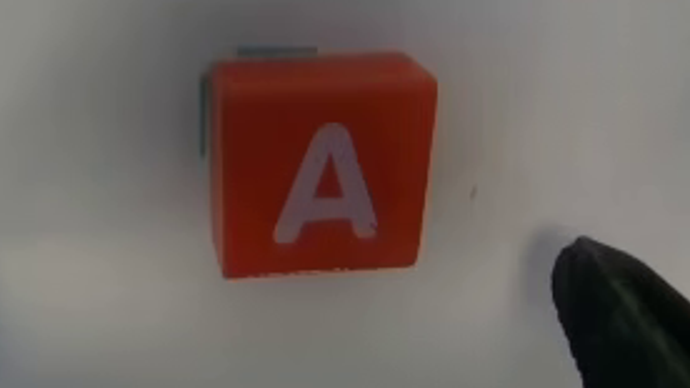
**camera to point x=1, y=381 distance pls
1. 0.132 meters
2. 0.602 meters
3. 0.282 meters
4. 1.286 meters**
1

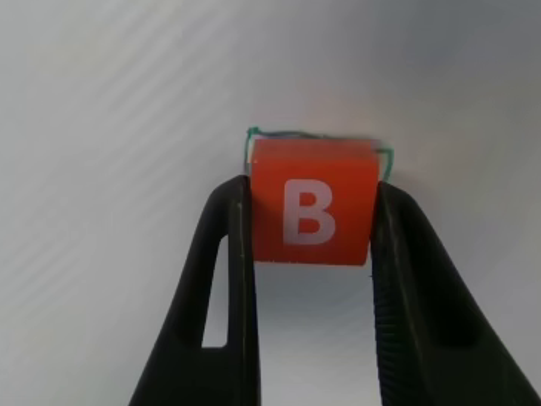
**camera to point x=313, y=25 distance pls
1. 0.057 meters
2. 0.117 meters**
2

